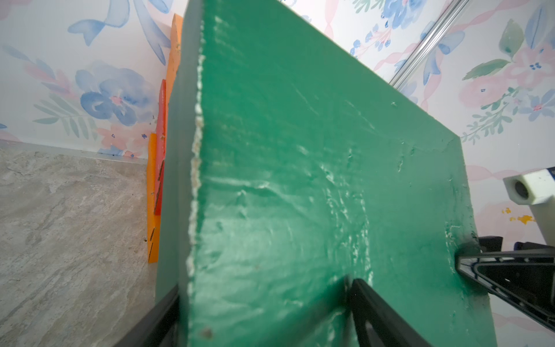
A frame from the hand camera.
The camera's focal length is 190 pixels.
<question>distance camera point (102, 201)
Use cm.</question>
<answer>41.1 cm</answer>
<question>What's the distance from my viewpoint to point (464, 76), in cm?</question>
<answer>58.9 cm</answer>
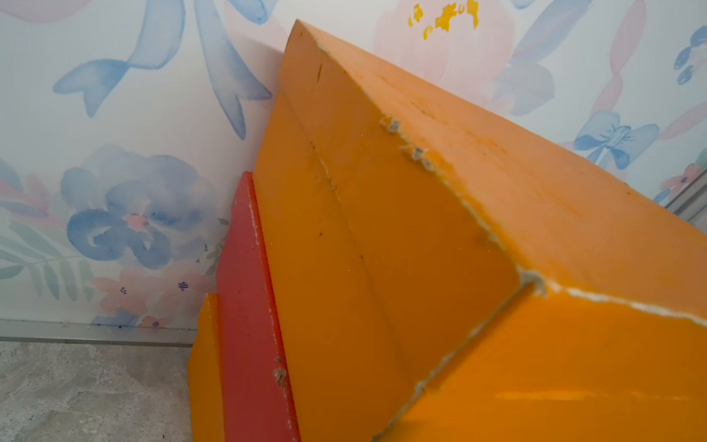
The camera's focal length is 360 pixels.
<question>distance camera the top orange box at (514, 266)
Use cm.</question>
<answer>8.5 cm</answer>
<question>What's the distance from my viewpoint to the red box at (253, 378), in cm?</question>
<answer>20.4 cm</answer>
